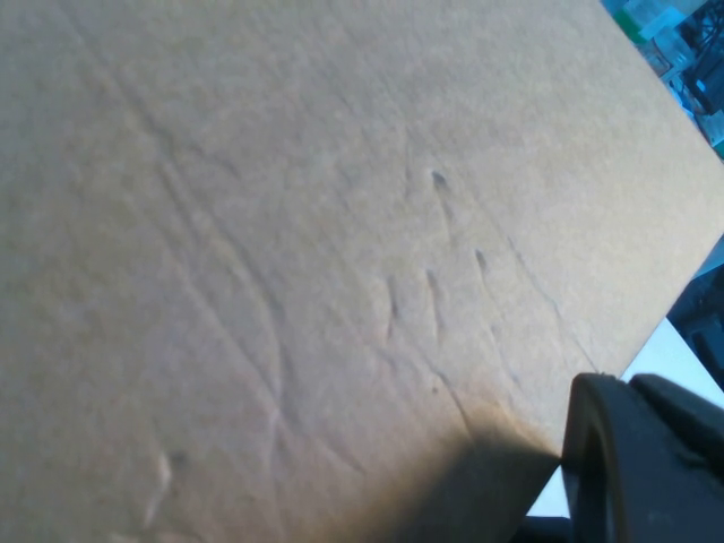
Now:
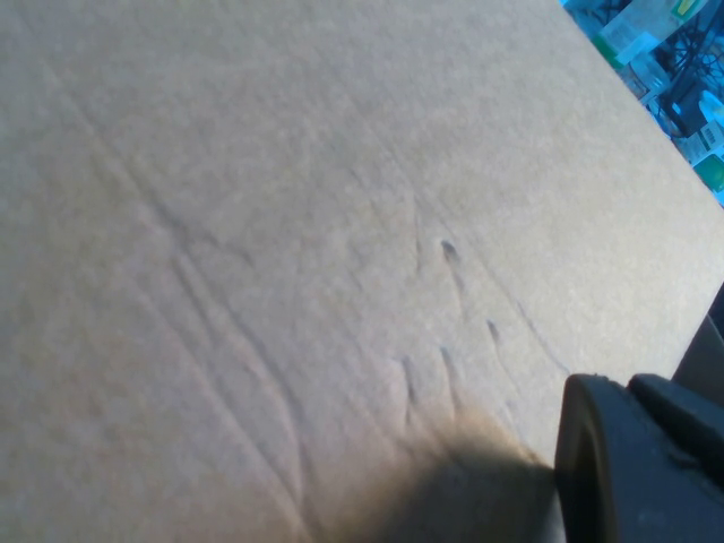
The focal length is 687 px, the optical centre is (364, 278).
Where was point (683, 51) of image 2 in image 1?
[710, 27]
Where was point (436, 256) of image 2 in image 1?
[425, 185]
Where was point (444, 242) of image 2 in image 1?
[434, 173]
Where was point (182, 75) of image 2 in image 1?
out of view
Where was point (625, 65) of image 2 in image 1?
[648, 40]
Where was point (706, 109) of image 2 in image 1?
out of view
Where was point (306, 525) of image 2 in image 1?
[284, 417]
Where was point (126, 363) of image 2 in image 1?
[109, 255]
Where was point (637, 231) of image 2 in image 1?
[636, 178]
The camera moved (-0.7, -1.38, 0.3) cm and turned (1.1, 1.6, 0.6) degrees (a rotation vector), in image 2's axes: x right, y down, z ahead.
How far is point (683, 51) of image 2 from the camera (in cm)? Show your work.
Match in image 1: (710, 27)
Lens distortion: small
Corrected for the turn = (710, 27) rotated by (-1.1, -1.6, -0.6) degrees = (682, 42)
Disparity in y = 42 - 51 = -9 px, too small to triangulate
Estimated depth: about 104.8 cm
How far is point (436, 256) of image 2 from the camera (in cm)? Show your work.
Match in image 1: (425, 185)
Lens distortion: small
Corrected for the turn = (425, 185) rotated by (-1.1, -1.6, -0.6) degrees = (405, 198)
Disparity in y = 198 - 256 = -58 px
Pixels from centre = 198 - 278 = -80 px
Depth = (focal length * move down - pixels from centre * move ahead) / disparity = (687 * (-1.38) - (-80) * 0.3) / (-58) = (-948.06 - (-24)) / (-58) = -924.06 / (-58) = 15.9 cm
